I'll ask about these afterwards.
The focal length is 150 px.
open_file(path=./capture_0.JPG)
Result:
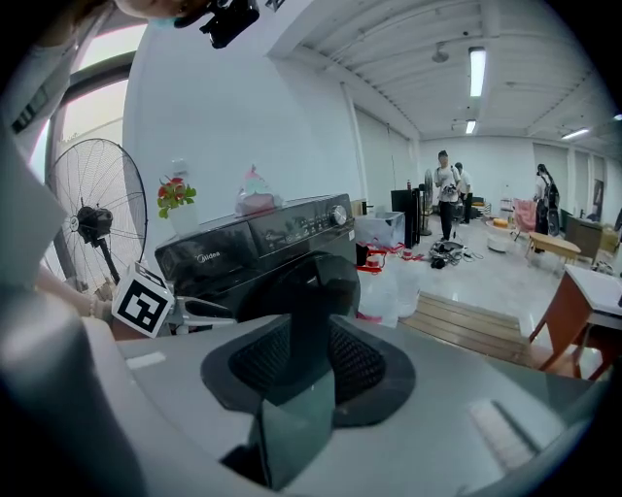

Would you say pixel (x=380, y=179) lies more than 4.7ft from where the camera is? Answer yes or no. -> Yes
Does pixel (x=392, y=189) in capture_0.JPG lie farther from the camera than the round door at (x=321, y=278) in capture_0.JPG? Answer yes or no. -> Yes
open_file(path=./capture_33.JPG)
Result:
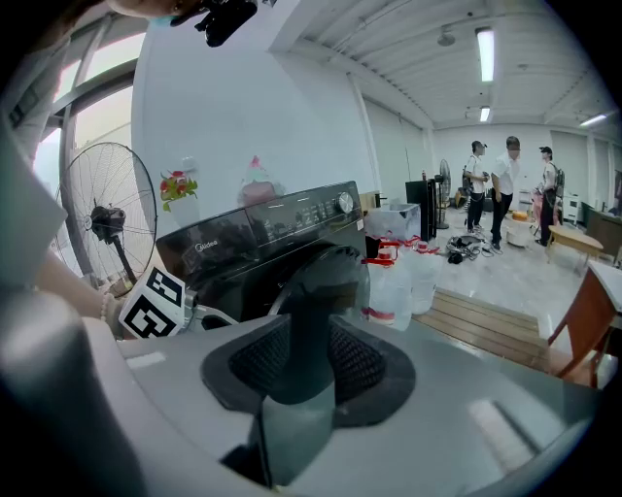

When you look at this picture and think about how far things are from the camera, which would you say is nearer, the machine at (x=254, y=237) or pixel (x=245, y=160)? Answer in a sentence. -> Measured from the camera, the closer of the machine at (x=254, y=237) and pixel (x=245, y=160) is the machine at (x=254, y=237).
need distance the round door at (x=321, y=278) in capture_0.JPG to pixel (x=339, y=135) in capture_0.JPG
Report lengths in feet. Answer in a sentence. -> Going straight from the round door at (x=321, y=278) in capture_0.JPG to pixel (x=339, y=135) in capture_0.JPG covers 5.9ft.
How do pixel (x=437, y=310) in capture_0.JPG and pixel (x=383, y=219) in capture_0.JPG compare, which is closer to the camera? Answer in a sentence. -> Comparing pixel (x=437, y=310) in capture_0.JPG with pixel (x=383, y=219) in capture_0.JPG, the nearer to the camera is pixel (x=437, y=310) in capture_0.JPG.
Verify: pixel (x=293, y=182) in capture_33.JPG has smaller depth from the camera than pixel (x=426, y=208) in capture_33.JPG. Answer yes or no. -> Yes
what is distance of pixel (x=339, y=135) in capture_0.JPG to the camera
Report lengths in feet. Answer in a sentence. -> From where the picture was taken, pixel (x=339, y=135) in capture_0.JPG is about 4.9ft away.
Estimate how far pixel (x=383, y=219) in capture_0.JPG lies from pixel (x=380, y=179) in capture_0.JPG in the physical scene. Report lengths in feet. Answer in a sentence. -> In the real scene, pixel (x=380, y=179) in capture_0.JPG and pixel (x=383, y=219) in capture_0.JPG are separated by 5.2ft, point to point.
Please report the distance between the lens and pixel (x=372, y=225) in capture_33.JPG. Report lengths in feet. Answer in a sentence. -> The distance from the camera to pixel (x=372, y=225) in capture_33.JPG is 5.1ft.
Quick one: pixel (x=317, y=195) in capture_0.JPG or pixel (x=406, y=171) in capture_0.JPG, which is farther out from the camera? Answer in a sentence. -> Measured from the camera, the farther of pixel (x=406, y=171) in capture_0.JPG and pixel (x=317, y=195) in capture_0.JPG is pixel (x=406, y=171) in capture_0.JPG.
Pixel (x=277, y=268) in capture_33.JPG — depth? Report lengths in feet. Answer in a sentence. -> Seen from the camera, pixel (x=277, y=268) in capture_33.JPG lies at a depth of 1.1ft.
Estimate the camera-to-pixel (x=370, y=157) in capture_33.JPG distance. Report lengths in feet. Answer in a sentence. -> The distance between the lens and pixel (x=370, y=157) in capture_33.JPG is 5.5ft.
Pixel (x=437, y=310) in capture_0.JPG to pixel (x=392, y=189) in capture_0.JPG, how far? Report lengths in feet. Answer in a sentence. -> The actual distance between pixel (x=437, y=310) in capture_0.JPG and pixel (x=392, y=189) in capture_0.JPG is close to 9.0ft.
